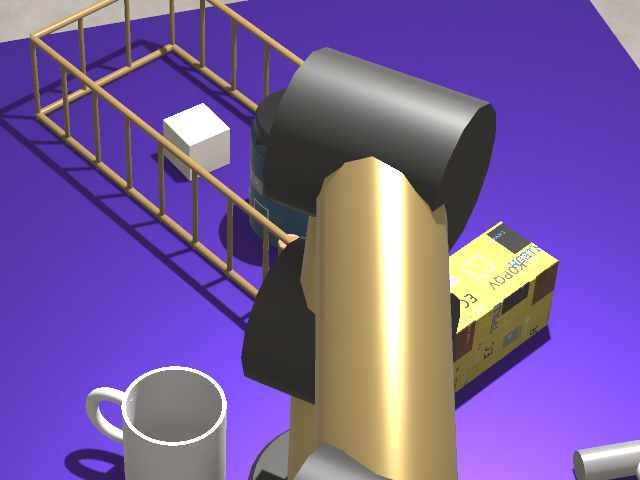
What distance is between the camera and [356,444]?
3.537ft

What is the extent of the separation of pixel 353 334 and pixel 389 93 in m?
0.17

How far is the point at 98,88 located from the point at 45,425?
0.32m

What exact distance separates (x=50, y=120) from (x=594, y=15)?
0.57 metres

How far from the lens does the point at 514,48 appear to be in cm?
190.0

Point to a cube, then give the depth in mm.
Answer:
(198, 139), 1714 mm

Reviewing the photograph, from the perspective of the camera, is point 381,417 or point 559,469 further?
point 559,469

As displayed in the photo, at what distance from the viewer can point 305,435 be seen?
4.466 feet

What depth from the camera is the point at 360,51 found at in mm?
1886

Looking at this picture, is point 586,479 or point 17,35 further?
point 17,35

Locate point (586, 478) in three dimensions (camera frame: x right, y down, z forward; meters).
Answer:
(0.207, 0.185, 1.486)

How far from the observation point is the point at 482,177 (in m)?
1.27

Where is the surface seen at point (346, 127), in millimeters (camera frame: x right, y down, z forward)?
(17, -70, 1198)

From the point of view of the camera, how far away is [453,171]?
3.926 feet

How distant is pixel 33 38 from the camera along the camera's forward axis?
1723 mm

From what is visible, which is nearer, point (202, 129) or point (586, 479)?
point (586, 479)

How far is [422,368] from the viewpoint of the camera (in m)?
1.11

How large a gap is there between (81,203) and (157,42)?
0.796 ft
